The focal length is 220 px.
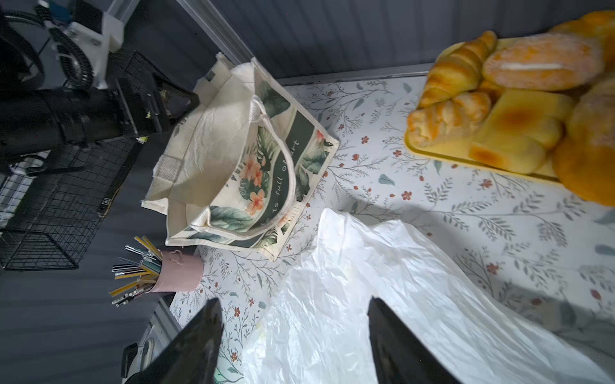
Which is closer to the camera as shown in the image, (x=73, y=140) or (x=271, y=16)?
(x=73, y=140)

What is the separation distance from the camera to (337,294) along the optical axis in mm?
349

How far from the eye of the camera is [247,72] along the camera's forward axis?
320 millimetres

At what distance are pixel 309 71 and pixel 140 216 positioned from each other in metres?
0.601

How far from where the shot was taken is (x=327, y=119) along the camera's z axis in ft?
1.744

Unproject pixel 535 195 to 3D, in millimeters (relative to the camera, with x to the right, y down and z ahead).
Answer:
(320, 10, 288)

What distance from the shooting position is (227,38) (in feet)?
2.040

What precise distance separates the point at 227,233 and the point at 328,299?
7.52 inches

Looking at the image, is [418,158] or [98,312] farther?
[98,312]

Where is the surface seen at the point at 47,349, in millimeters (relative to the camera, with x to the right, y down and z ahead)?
(-558, 342, 482)

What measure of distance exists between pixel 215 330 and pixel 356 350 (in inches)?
11.90

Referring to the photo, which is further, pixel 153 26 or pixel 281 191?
pixel 153 26

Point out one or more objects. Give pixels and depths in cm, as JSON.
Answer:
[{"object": "white plastic bag", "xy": [399, 300], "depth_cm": 27.3}, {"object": "pink pen cup", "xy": [179, 276], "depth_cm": 53.8}]

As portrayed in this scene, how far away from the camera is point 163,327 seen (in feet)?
1.973

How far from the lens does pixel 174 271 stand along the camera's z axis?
0.528 meters

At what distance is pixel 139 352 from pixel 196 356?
0.736m

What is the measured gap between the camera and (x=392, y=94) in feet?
1.497

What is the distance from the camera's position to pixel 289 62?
2.106 ft
